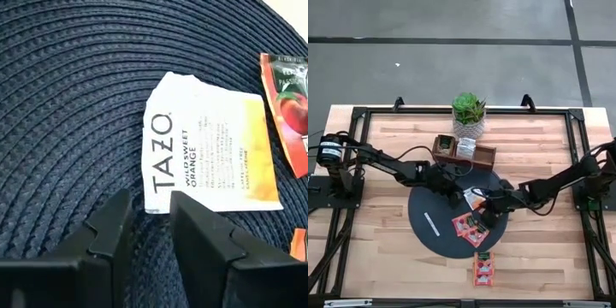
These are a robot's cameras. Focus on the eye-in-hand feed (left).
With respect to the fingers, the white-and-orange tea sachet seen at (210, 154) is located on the right.
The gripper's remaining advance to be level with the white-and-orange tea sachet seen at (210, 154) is 2.5 cm.
